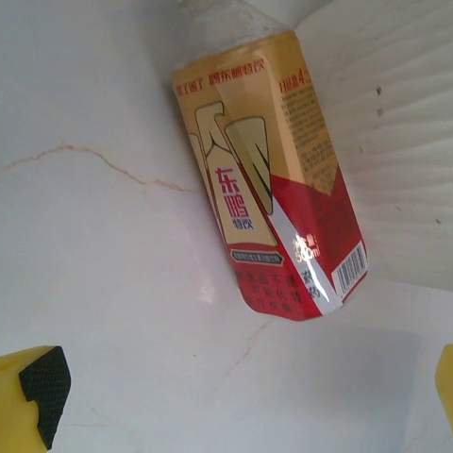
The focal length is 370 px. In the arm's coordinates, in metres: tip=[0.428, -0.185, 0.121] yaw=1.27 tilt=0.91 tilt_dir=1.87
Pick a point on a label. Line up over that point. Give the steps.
Label: pixel (273, 189)
Spot straight below the gripper: (84, 309)
Offset right in the image ≈ 0.060 m
Offset up in the image ≈ 0.052 m
Image right, in the arm's axes = (cos(yaw), sin(yaw)) = (cos(1.27), sin(1.27)) = (0.296, 0.955)
Image up, in the arm's axes = (-sin(yaw), cos(yaw)) = (-0.955, 0.296)
Move = offset right × image right + offset up × image up = 0.060 × (0.296, 0.955) + 0.052 × (-0.955, 0.296) = (-0.032, 0.073) m
New position = tip + move = (0.428, -0.185) + (-0.032, 0.073) = (0.396, -0.112) m
Length of the move = √((-0.032)² + 0.073²) = 0.080 m
Lined up before the move (within 0.02 m)? 0.080 ≥ 0.02, so no
